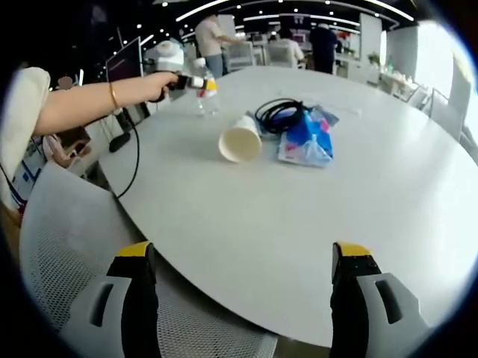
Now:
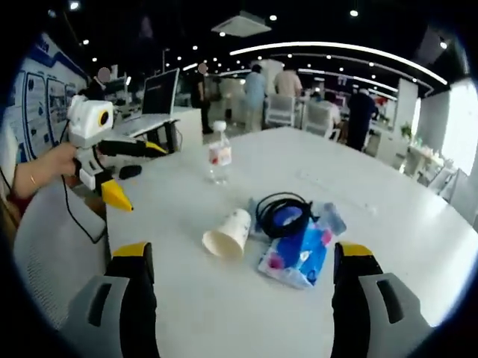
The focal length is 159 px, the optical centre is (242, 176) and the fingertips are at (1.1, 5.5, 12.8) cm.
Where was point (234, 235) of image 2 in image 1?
[249, 127]
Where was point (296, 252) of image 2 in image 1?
[306, 135]
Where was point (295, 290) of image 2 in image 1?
[318, 169]
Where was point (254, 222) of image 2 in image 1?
[258, 126]
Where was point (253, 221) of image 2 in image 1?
[257, 126]
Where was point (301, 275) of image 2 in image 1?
[320, 149]
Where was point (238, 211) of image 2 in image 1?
[242, 116]
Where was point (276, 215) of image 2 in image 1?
[275, 117]
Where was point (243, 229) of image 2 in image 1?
[253, 126]
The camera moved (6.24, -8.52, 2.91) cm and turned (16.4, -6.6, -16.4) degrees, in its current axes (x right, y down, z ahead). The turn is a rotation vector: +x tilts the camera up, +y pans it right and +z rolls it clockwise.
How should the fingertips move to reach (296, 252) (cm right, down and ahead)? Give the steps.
In image 1: (306, 135)
Lens distortion: too large to triangulate
Estimated depth ≈ 21.8 cm
Right of the camera ≈ 8.6 cm
Down from the camera ≈ 12.0 cm
From the fingertips = (right, down, depth) - fingertips = (8.6, 12.0, 21.8) - (1.1, 5.5, 12.8) = (7.5, 6.5, 9.0) cm
Between the fingers? no
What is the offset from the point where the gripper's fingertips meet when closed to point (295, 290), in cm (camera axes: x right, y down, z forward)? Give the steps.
In image 1: (318, 169)
Lens distortion: too large to triangulate
Estimated depth ≈ 19.4 cm
Right of the camera ≈ 8.5 cm
Down from the camera ≈ 18.3 cm
From the fingertips = (right, down, depth) - fingertips = (8.5, 18.3, 19.4) - (1.1, 5.5, 12.8) = (7.4, 12.8, 6.6) cm
Between the fingers? no
